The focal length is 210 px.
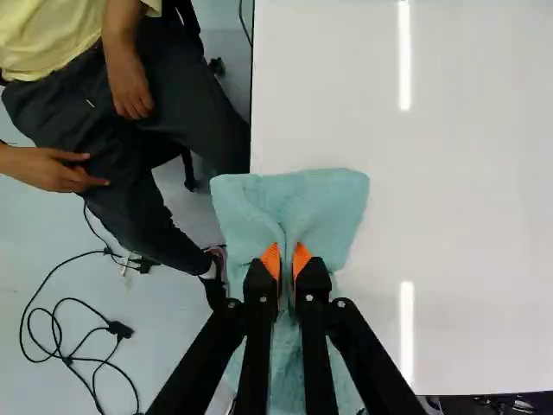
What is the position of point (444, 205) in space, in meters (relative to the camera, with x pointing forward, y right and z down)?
(0.225, 0.176, -0.011)

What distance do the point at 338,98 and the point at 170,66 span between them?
39.5 centimetres

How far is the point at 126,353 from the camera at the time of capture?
3.385 feet

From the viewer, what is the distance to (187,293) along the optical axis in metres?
1.024

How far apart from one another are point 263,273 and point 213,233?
0.951 meters

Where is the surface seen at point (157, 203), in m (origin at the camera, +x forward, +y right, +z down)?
(0.554, -0.341, -0.031)

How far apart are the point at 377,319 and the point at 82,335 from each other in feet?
5.014

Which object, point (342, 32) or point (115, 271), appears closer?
point (342, 32)

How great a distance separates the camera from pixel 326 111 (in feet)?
0.794

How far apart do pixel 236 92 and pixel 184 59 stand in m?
0.703

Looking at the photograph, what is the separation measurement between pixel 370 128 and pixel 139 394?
1526 mm

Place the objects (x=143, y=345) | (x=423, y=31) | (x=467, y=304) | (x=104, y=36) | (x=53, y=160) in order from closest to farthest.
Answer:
(x=467, y=304) < (x=423, y=31) < (x=104, y=36) < (x=53, y=160) < (x=143, y=345)

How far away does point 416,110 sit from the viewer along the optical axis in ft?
0.769

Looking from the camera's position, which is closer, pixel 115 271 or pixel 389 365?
pixel 389 365

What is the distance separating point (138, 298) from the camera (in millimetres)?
1043

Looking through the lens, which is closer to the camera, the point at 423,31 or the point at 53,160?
the point at 423,31

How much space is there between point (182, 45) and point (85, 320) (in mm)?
1390

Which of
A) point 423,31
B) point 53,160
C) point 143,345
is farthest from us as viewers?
point 143,345

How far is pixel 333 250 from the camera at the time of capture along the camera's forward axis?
0.682 feet

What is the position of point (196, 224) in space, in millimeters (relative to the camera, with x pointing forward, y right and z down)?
(1039, -443, 47)

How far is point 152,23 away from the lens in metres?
0.412

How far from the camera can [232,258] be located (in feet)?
0.632

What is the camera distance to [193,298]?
1020 millimetres
